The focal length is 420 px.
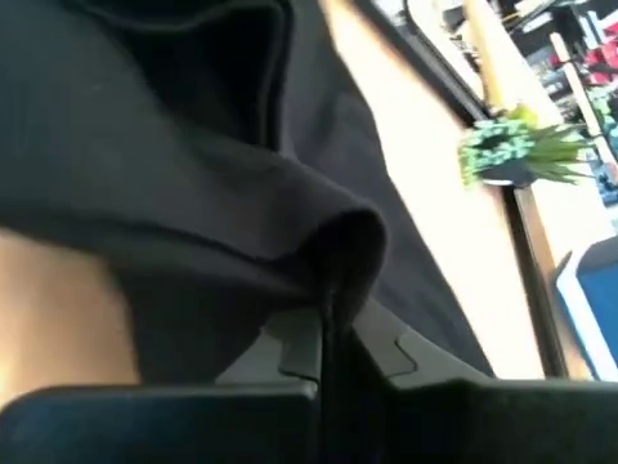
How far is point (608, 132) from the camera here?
105.83 inches

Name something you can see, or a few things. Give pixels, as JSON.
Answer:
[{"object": "black cloth", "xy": [340, 245]}]

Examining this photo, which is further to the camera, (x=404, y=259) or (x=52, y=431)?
(x=404, y=259)

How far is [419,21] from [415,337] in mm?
546

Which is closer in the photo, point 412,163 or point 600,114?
point 412,163

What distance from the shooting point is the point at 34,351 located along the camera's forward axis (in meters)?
0.138

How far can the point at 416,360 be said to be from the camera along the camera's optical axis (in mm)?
65

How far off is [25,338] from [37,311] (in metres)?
0.010

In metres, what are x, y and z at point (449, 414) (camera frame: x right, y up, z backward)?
(0.014, -0.018, -0.043)

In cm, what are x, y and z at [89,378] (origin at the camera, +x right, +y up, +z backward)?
(-8.2, -5.4, -14.8)

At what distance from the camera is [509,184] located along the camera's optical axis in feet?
2.071

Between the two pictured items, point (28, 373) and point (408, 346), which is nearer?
point (408, 346)

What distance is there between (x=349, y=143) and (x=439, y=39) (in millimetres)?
391

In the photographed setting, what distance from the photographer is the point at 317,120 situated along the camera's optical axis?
302 mm

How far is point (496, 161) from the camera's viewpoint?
530mm

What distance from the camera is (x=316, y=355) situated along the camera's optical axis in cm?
6.8

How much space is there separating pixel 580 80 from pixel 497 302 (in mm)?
2961

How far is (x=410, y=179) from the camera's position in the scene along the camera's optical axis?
0.413 m
